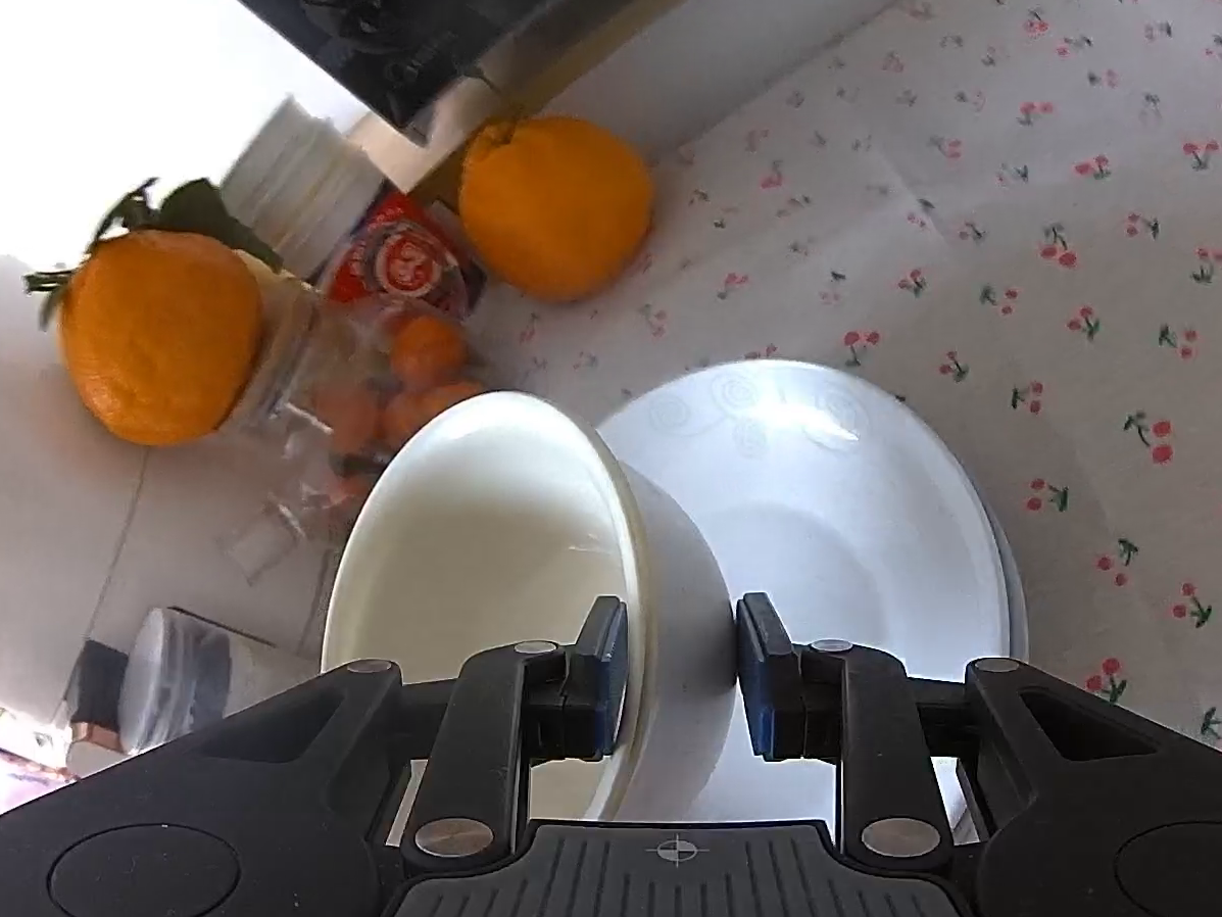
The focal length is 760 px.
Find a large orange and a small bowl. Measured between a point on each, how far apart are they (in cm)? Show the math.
Large orange: pixel (554, 194), depth ≈ 33.4 cm
Small bowl: pixel (492, 535), depth ≈ 17.6 cm
Gap across the image ≈ 13.4 cm
Depth gap = 33.4 − 17.6 = 15.8 cm
Distance = √(gap across the image² + depth gap²) = √(13.4² + 15.8²) = 20.7 cm
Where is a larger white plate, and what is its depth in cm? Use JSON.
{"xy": [827, 502], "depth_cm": 21.6}
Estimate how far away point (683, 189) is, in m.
0.385
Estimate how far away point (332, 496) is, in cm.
33.5
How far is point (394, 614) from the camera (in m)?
0.171
